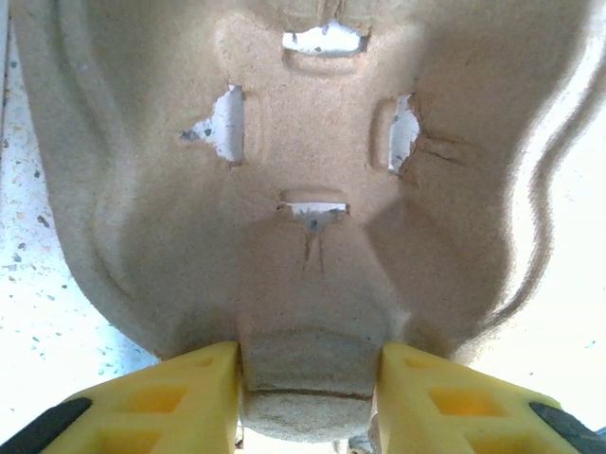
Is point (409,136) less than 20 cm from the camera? Yep
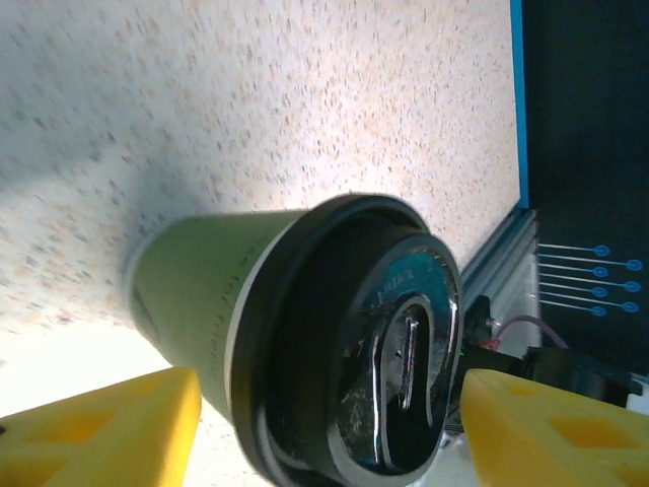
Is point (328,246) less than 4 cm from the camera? Nope
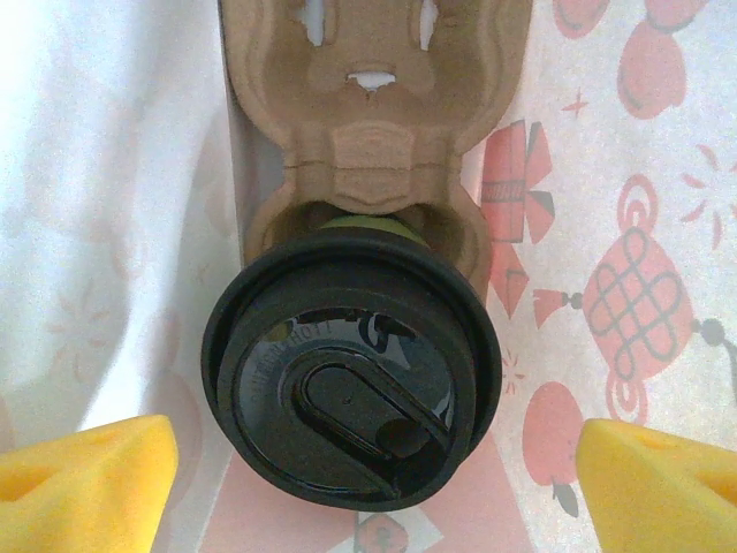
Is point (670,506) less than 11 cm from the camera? Yep
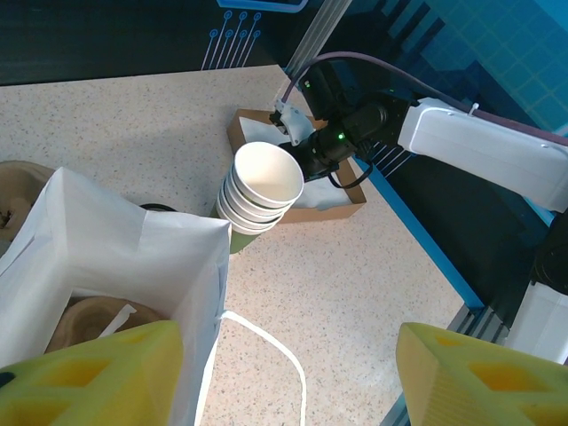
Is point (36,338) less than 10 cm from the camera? Nope
